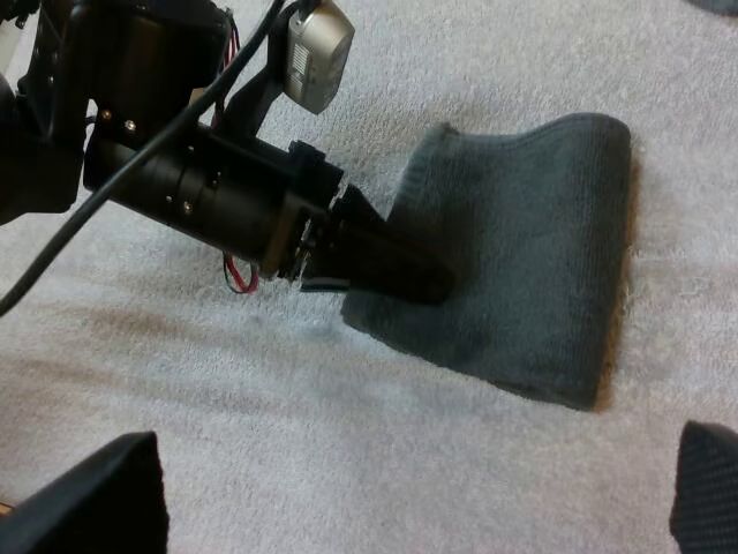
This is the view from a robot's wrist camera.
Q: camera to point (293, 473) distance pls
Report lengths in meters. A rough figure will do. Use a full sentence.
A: Relative to the camera, point (293, 473) sits at a depth of 0.41 m.
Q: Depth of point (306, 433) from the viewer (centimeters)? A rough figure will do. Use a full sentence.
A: The distance between the lens and point (306, 433) is 41 cm.
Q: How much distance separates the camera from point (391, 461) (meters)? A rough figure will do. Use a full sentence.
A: Looking through the camera, point (391, 461) is about 0.38 m away.
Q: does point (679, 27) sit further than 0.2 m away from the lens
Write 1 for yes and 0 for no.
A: 1
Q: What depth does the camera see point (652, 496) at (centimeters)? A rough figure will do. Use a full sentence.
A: Seen from the camera, point (652, 496) lies at a depth of 31 cm.
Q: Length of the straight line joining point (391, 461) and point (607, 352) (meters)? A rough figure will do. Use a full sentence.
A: The distance separating point (391, 461) and point (607, 352) is roughly 0.13 m.
